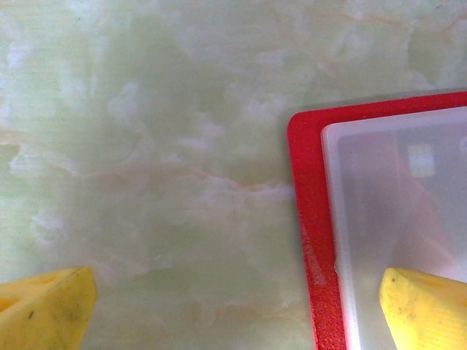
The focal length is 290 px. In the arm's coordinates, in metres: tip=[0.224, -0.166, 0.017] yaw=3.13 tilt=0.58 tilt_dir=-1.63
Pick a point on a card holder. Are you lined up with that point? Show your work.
Card holder: pixel (310, 219)
Going straight down, the gripper lands at: (236, 259)
Error right in the picture ≈ 0.026 m
Error up in the picture ≈ 0.015 m
Picture right, in the arm's axes = (cos(yaw), sin(yaw)) = (cos(3.13), sin(3.13)) = (-1.000, 0.012)
Picture up, in the arm's axes = (-sin(yaw), cos(yaw)) = (-0.012, -1.000)
Move = error right * picture right + error up * picture up = 0.026 * (-1.000, 0.012) + 0.015 * (-0.012, -1.000) = (-0.026, -0.015) m
Goal = tip + move = (0.224, -0.166) + (-0.026, -0.015) = (0.198, -0.181) m
Distance to move = sqrt((-0.026)^2 + (-0.015)^2) = 0.030 m
Lined up (within 0.02 m)? 0.030 >= 0.02, so no
